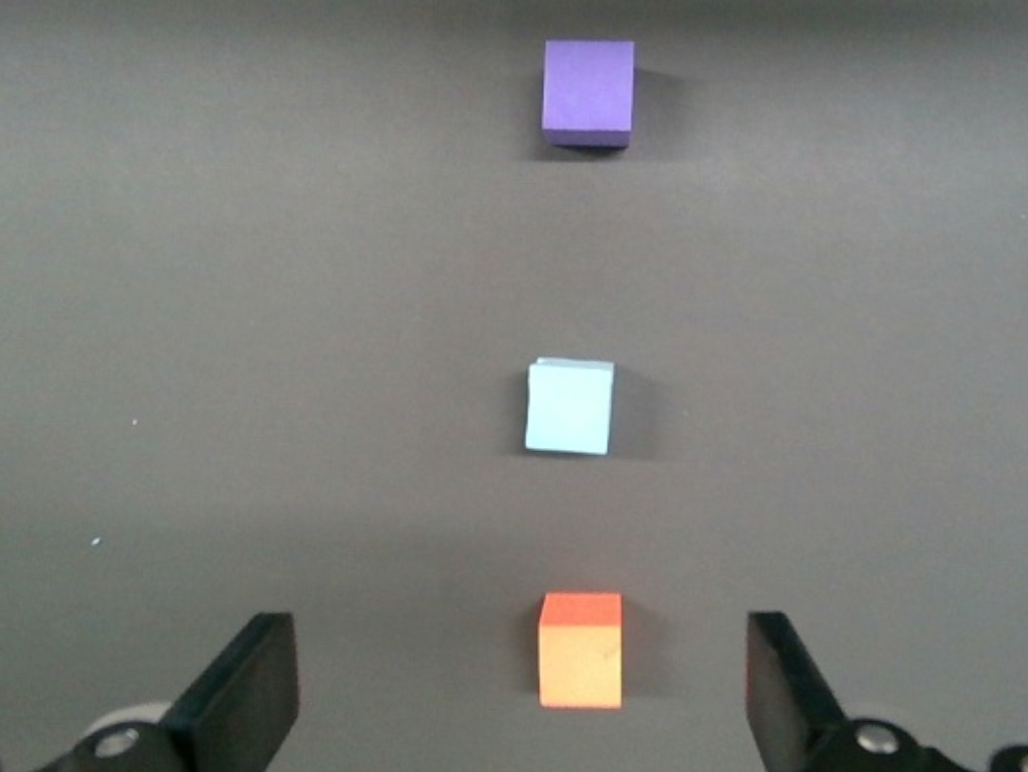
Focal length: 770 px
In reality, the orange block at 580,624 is 0.059 m wide.
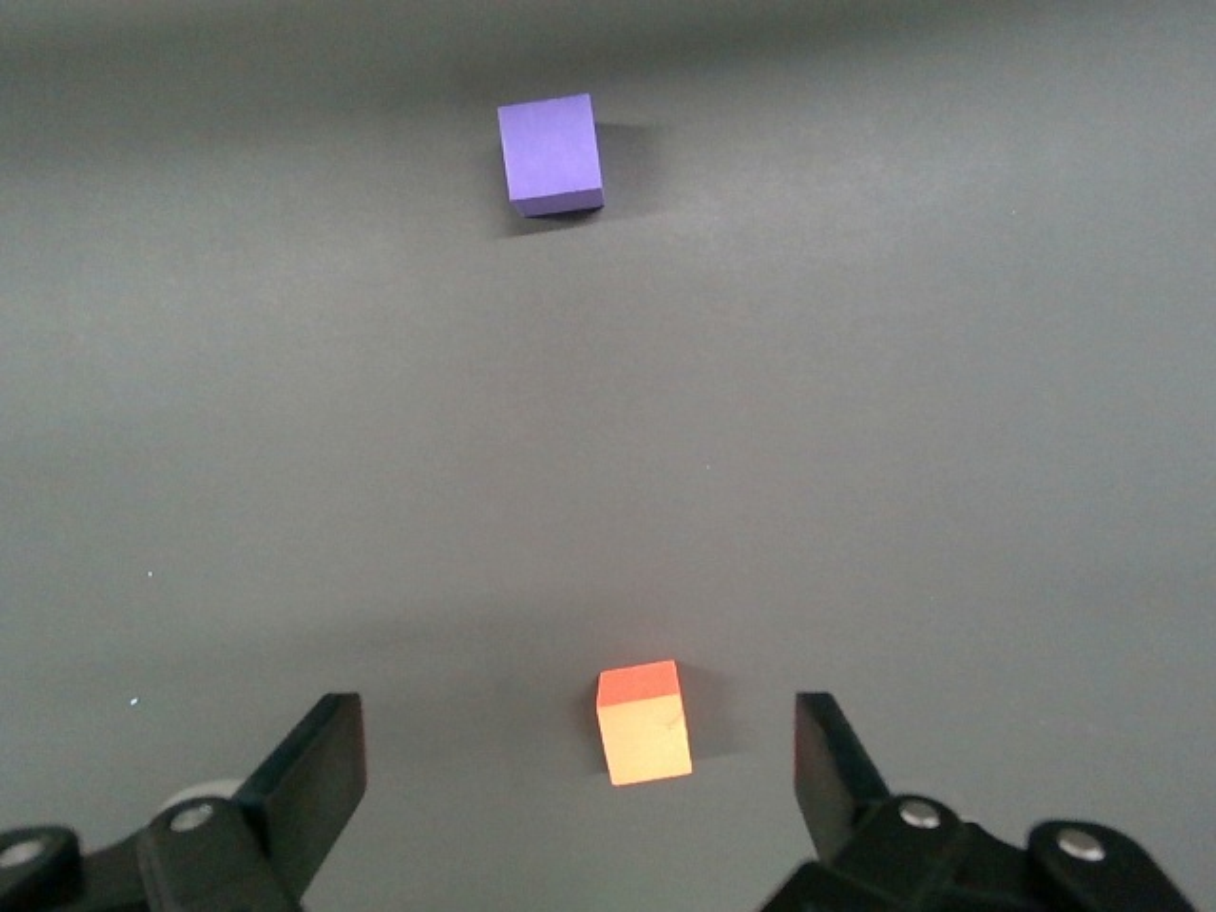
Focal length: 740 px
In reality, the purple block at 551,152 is 0.061 m wide.
